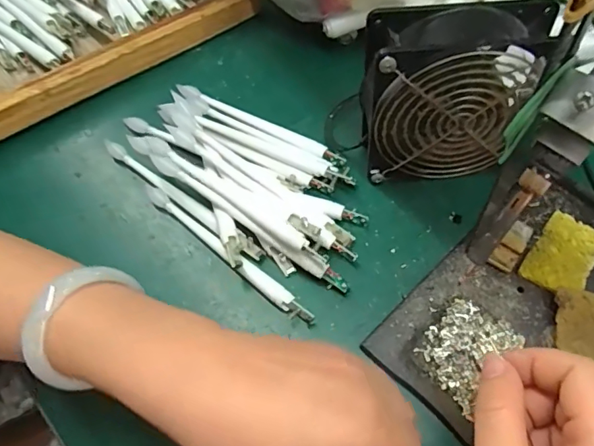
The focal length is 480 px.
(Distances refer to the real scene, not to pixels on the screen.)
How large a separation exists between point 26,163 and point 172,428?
0.27 meters

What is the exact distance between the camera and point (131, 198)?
367 mm

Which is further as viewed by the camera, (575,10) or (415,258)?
(415,258)

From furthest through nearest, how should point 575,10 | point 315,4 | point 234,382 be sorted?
1. point 315,4
2. point 234,382
3. point 575,10

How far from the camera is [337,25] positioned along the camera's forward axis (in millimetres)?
406

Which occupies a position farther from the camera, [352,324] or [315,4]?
[315,4]

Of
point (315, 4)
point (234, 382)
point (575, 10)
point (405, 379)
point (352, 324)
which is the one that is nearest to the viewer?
point (575, 10)

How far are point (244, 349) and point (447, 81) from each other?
185mm

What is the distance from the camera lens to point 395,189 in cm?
35.8

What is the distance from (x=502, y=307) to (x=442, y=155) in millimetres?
112

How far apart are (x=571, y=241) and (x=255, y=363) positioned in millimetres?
222

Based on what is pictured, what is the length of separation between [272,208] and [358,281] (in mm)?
75

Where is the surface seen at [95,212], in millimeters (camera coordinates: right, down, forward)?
(-142, -8, 366)

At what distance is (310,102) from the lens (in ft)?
1.32

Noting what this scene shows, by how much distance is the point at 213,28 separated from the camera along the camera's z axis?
1.462ft

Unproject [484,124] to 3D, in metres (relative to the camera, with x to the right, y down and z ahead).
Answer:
(0.123, -0.065, 0.304)

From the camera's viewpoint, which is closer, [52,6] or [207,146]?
[207,146]

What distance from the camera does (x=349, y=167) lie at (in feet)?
1.19

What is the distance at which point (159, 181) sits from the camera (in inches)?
14.40

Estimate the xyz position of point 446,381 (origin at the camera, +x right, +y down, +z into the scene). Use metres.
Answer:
(0.088, 0.093, 0.273)

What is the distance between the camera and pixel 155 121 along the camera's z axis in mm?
398

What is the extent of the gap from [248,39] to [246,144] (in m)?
0.14

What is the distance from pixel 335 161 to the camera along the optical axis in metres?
0.36
